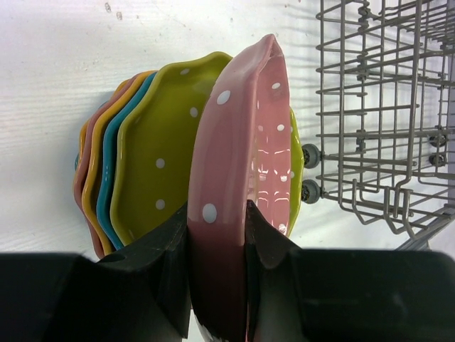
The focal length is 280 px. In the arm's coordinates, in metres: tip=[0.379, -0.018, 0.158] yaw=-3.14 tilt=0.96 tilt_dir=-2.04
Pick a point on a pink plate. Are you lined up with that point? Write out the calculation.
Pink plate: at (240, 164)
Spot straight below the gripper: (175, 192)
Offset right in the picture ≈ -0.016 m (measured parallel to the ground, though from here the point appears right of the landing spot)
Offset up in the picture ≈ 0.023 m
Picture right, in the arm's axes = (cos(yaw), sin(yaw)) = (cos(-3.14), sin(-3.14)) = (-1.000, -0.002)
Picture up, in the arm's axes = (-sin(yaw), cos(yaw)) = (0.002, -1.000)
Move = offset right * picture right + offset up * picture up = -0.016 * (-1.000, -0.002) + 0.023 * (0.002, -1.000) = (0.016, -0.023) m
New position = tip + move = (0.379, -0.018) + (0.016, -0.023) = (0.395, -0.041) m
Length of the move = sqrt(0.016^2 + (-0.023)^2) = 0.028 m
Lined up (within 0.02 m)? 0.028 >= 0.02, so no
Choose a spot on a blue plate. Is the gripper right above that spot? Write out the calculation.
Blue plate: at (109, 140)
Spot straight below the gripper: (175, 192)
Offset right in the picture ≈ -0.044 m
Offset up in the picture ≈ 0.037 m
Picture right, in the arm's axes = (cos(yaw), sin(yaw)) = (cos(-3.14), sin(-3.14)) = (-1.000, -0.002)
Picture up, in the arm's axes = (-sin(yaw), cos(yaw)) = (0.002, -1.000)
Move = offset right * picture right + offset up * picture up = -0.044 * (-1.000, -0.002) + 0.037 * (0.002, -1.000) = (0.044, -0.037) m
New position = tip + move = (0.379, -0.018) + (0.044, -0.037) = (0.423, -0.055) m
Length of the move = sqrt(0.044^2 + (-0.037)^2) = 0.057 m
Lined up (within 0.02 m)? 0.057 >= 0.02, so no
